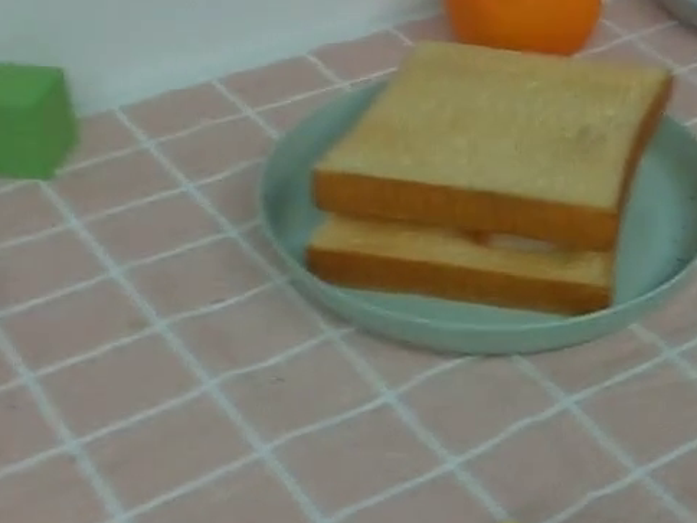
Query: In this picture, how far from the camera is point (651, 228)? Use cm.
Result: Around 53.2 centimetres.
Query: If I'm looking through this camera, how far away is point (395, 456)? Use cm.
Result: 43.6 centimetres.
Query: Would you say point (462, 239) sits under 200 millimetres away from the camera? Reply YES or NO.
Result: NO
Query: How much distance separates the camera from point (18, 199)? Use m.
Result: Its depth is about 0.573 metres.
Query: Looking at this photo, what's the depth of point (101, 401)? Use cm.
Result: 46.8 centimetres, roughly.
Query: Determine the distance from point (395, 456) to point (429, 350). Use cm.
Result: 5.5 centimetres or so.
